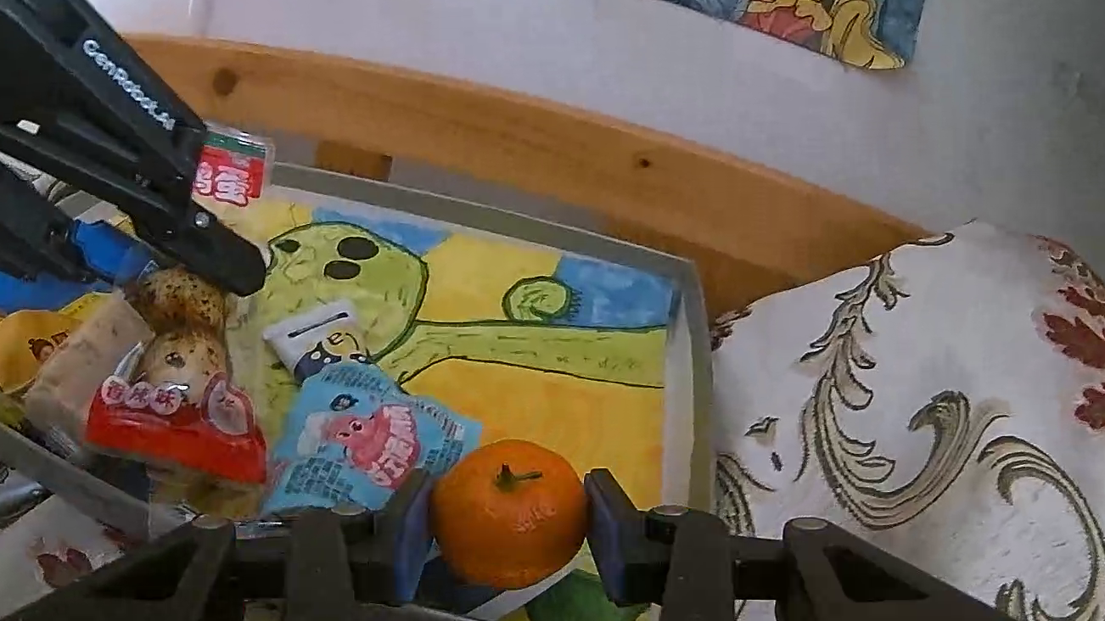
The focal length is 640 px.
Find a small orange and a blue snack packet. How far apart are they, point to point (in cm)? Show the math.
Small orange: at (509, 511), depth ≈ 11.8 cm
Blue snack packet: at (354, 438), depth ≈ 18.8 cm
Gap across the image ≈ 4.7 cm
Depth gap = 18.8 - 11.8 = 7.0 cm
Total distance = √(gap across the image² + depth gap²) = √(4.7² + 7.0²) = 8.4 cm
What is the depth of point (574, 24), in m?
0.386
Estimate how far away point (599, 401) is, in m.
0.277
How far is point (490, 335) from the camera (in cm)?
30.9
